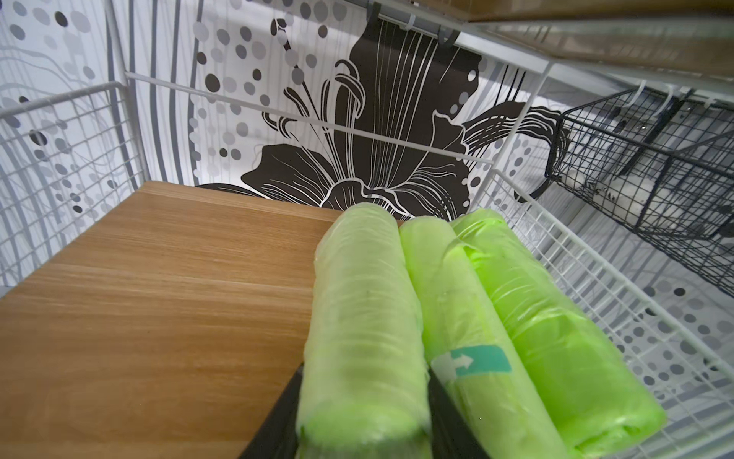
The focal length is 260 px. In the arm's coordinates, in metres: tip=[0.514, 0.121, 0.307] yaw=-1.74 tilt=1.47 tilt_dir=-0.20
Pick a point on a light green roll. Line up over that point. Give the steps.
Light green roll: at (362, 317)
Going straight down, the gripper lands at: (365, 376)
Error right in the picture: about -0.008 m
Error up in the picture: about 0.003 m
Picture right, in the arm's axes = (cos(yaw), sin(yaw)) = (cos(-1.74), sin(-1.74)) = (-0.168, -0.986)
Picture up, in the arm's axes = (-sin(yaw), cos(yaw)) = (0.986, -0.168)
Move = error right * picture right + error up * picture up = -0.008 * (-0.168, -0.986) + 0.003 * (0.986, -0.168) = (0.004, 0.007) m
New position = tip + move = (0.514, 0.121) + (0.004, 0.007) = (0.518, 0.128) m
Distance to move = sqrt(0.004^2 + 0.007^2) = 0.008 m
Lined up already (within 0.02 m)? 0.008 < 0.02, so yes
